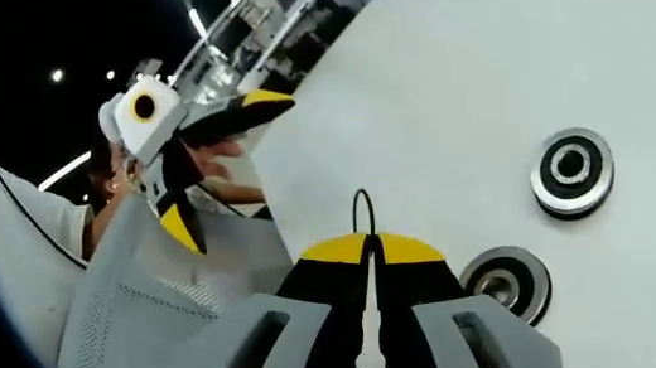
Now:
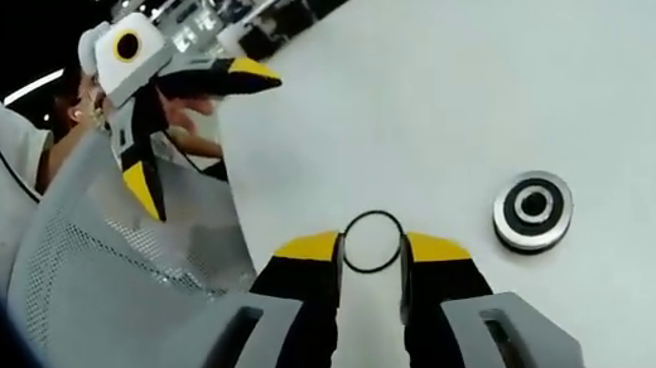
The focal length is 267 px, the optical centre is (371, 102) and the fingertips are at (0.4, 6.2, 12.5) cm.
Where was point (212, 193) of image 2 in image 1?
[259, 231]
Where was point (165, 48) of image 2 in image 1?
[183, 103]
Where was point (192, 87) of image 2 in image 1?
[214, 132]
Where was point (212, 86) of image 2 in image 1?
[232, 125]
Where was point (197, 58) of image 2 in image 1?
[213, 104]
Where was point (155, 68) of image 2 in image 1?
[176, 122]
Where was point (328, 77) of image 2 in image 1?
[347, 95]
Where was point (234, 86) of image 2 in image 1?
[251, 119]
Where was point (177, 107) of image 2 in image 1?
[206, 157]
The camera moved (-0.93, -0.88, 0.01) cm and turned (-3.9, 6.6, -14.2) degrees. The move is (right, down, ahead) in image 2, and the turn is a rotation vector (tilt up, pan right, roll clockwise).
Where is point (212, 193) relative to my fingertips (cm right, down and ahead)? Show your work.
In image 1: (259, 231)
Lens distortion: too large to triangulate
Depth by eye ≈ 25.2 cm
Right of the camera ≈ -18.1 cm
Down from the camera ≈ 10.3 cm
Offset = (right, down, depth) − fingertips = (-18.1, 10.3, 25.2) − (0.4, 6.2, 12.5) = (-18.5, 4.1, 12.7) cm
Between the fingers? no
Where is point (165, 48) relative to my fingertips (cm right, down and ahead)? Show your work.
In image 1: (183, 103)
Lens distortion: too large to triangulate
Depth by eye ≈ 19.3 cm
Right of the camera ≈ -19.4 cm
Down from the camera ≈ -5.1 cm
Offset = (right, down, depth) − fingertips = (-19.4, -5.1, 19.3) − (0.4, 6.2, 12.5) = (-19.8, -11.3, 6.8) cm
Between the fingers? no
